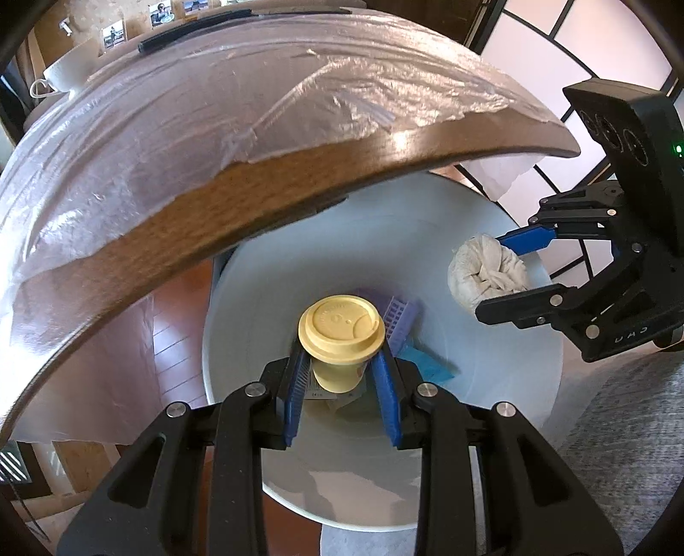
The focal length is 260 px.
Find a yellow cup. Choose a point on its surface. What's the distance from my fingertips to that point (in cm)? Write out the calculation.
Where the fingertips would meet: pixel (339, 347), depth ≈ 13.1 cm
Yellow cup: pixel (340, 329), depth ≈ 9.9 cm
Forward = object depth − fingertip depth = 9.9 − 13.1 = -3.2 cm
Right of the fingertips ≈ 0.1 cm
Down from the fingertips ≈ -1.6 cm
Straight-line distance = √(forward² + right² + down²) = √((-3.2)² + 0.1² + (-1.6)²) = 3.6 cm
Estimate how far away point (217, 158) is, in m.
0.090
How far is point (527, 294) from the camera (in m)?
0.132
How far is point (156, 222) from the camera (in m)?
0.077
